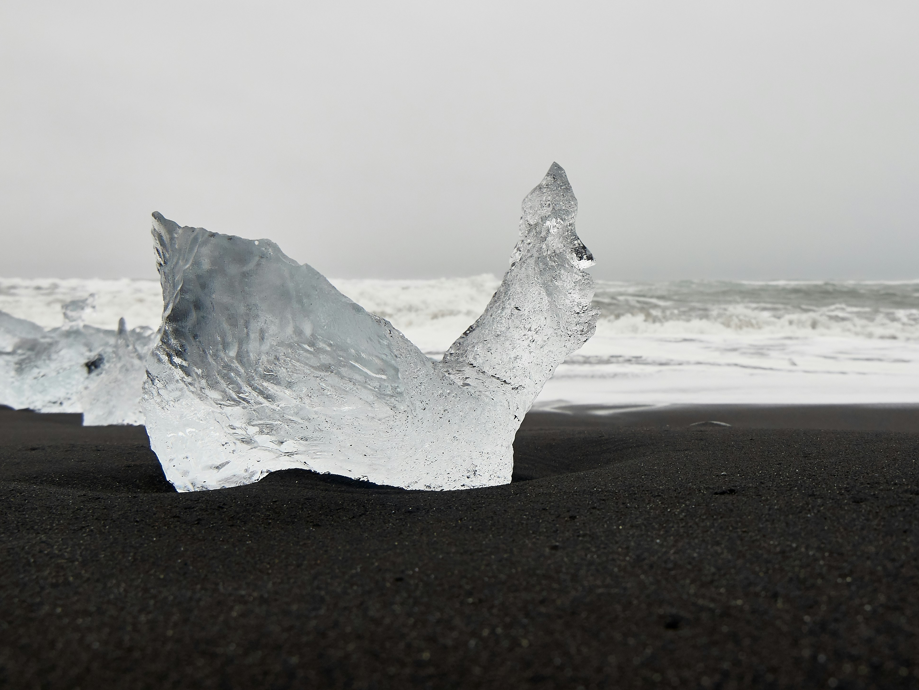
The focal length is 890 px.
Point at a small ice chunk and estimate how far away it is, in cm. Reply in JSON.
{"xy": [350, 364], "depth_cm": 108.7}
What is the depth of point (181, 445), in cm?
111.1
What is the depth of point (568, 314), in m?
1.222
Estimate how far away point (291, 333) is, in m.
1.072
